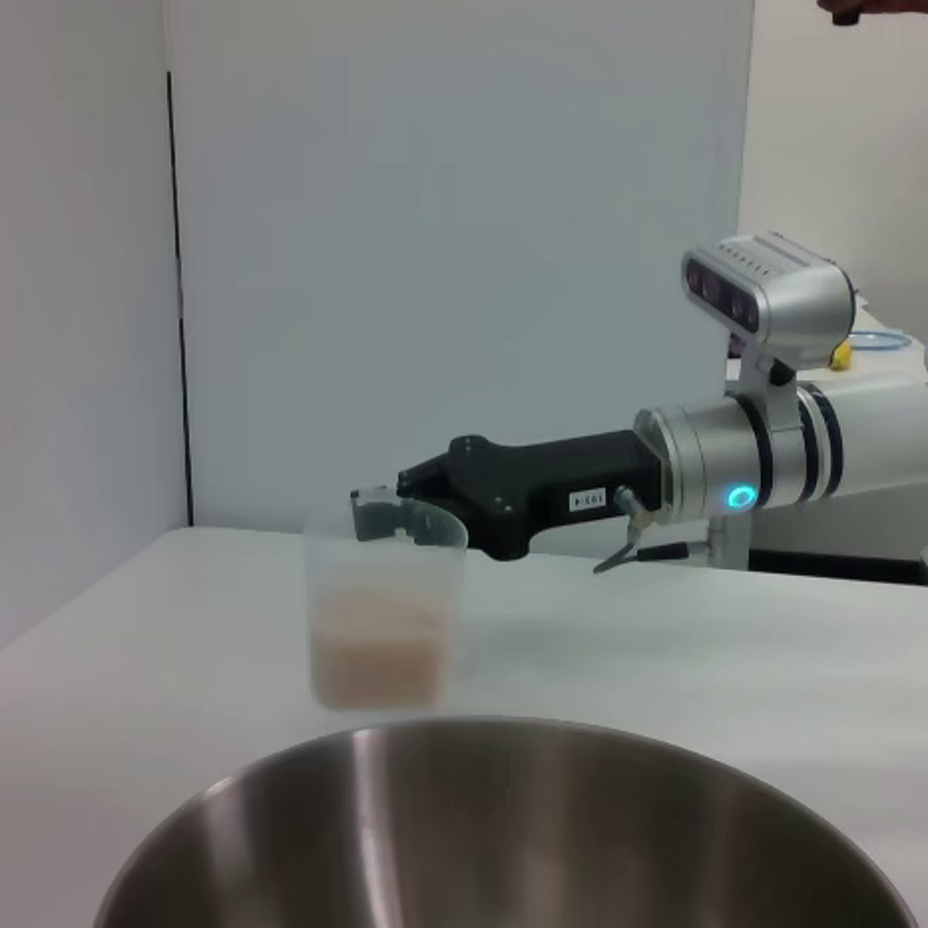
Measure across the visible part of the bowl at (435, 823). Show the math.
Physical size ≈ 18.9 cm
Edges: (164, 823), (825, 823)
Size in the image = 825 - 164 = 661 px
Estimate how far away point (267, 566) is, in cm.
84.3
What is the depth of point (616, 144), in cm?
78.5
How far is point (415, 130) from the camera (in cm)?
81.7
